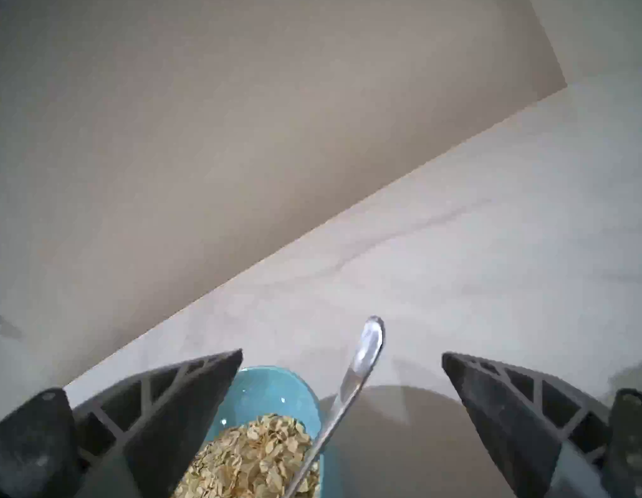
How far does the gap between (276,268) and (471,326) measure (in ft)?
1.546

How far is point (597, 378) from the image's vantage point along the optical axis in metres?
0.111

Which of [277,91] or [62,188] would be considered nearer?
[277,91]

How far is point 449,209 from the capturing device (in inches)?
15.27

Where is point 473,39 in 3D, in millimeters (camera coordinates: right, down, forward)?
(383, -544, 714)

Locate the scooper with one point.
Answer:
(354, 380)

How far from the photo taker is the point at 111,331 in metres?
1.025

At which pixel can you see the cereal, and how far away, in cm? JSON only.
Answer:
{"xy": [243, 476], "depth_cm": 15.6}

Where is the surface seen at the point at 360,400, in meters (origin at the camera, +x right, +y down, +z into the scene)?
(0.025, 0.100, 0.192)

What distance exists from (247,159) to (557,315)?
0.808 meters

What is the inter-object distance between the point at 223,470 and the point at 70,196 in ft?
3.410

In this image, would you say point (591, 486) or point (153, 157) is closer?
point (591, 486)

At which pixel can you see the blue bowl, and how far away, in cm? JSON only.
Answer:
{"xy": [279, 386], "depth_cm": 18.3}

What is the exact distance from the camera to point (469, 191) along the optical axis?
15.95 inches

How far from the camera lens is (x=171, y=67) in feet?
2.500

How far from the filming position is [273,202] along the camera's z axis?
2.860ft

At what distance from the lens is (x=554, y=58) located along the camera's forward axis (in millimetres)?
706

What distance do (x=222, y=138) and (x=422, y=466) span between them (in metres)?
0.856

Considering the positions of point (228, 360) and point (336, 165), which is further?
point (336, 165)

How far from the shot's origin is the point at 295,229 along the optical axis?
0.895 m
